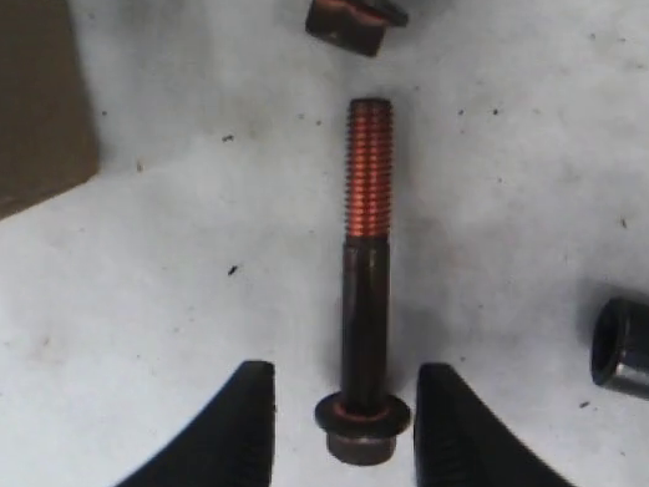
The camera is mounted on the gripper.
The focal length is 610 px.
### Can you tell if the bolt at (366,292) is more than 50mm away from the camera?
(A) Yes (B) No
(A) Yes

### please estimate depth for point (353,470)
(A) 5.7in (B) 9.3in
(A) 5.7in

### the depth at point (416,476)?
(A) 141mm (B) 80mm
(A) 141mm

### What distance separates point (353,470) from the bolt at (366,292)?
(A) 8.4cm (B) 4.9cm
(B) 4.9cm

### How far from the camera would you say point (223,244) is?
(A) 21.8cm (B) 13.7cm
(B) 13.7cm

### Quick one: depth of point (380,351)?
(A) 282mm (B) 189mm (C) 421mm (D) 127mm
(D) 127mm

